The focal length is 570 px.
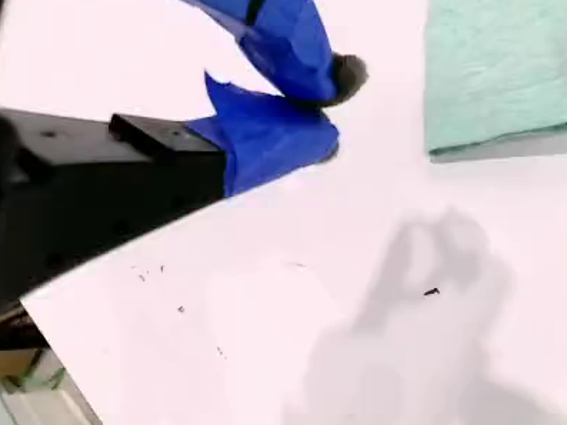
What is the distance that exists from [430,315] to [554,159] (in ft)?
0.190

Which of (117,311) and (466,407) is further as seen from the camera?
(117,311)

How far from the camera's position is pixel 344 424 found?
182 millimetres

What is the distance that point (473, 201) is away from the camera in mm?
159

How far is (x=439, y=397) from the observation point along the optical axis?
160 millimetres

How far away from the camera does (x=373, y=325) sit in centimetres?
17.9

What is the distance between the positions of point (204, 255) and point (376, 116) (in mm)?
97

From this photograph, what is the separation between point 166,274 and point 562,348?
16.9 cm

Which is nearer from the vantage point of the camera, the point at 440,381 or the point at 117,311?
the point at 440,381

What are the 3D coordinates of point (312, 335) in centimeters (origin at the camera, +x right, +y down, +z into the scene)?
(1.0, 4.2, 19.7)

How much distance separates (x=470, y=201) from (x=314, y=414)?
0.289ft

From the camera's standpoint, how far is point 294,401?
0.651 feet

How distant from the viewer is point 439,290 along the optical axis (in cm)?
16.4

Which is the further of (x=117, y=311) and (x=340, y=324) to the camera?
(x=117, y=311)

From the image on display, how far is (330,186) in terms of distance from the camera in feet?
0.652

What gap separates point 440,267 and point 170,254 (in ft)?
0.431

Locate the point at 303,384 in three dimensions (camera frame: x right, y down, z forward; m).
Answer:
(0.007, 0.058, 0.196)

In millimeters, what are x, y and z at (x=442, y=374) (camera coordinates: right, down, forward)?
(45, 46, 160)

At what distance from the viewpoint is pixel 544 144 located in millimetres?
145

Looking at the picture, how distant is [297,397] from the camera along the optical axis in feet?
0.648

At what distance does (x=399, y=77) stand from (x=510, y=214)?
6.1 cm
